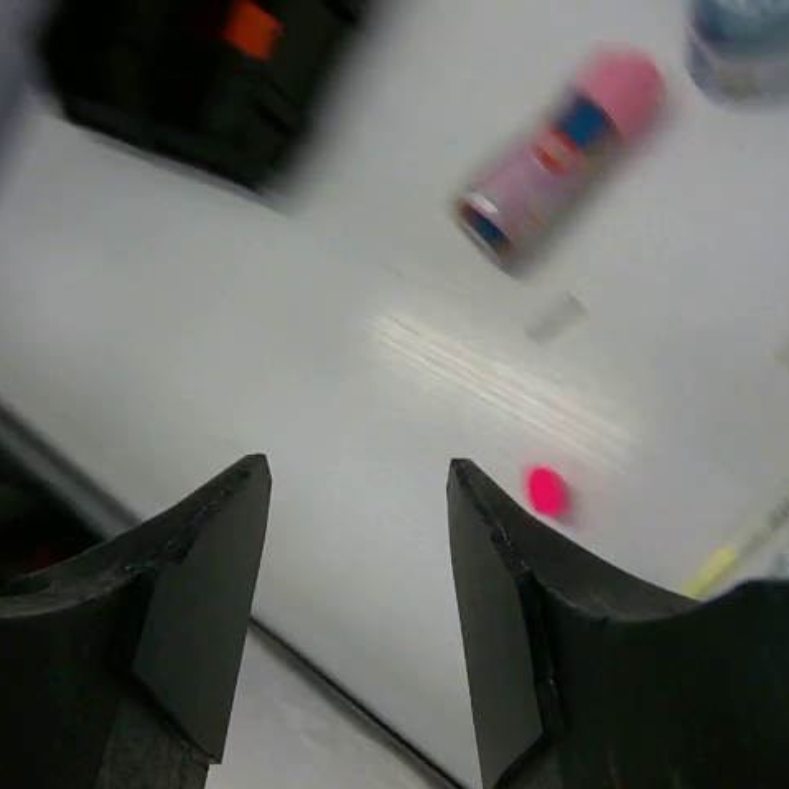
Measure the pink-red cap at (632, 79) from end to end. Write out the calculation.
True size: about 3.9 cm
Opposite edges: (601, 110), (652, 61)
Apparent size = sqrt((652 - 601)^2 + (110 - 61)^2) = 71 px
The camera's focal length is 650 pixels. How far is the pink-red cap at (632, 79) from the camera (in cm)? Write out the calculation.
Distance = focal length * true size / apparent size = 650 * 3.9 / 71 = 35.7 cm
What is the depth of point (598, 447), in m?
0.337
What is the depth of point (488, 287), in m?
0.373
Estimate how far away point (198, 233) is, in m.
0.465
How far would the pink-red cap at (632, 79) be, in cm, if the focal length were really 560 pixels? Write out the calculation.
Distance = focal length * true size / apparent size = 560 * 3.9 / 71 = 30.8 cm
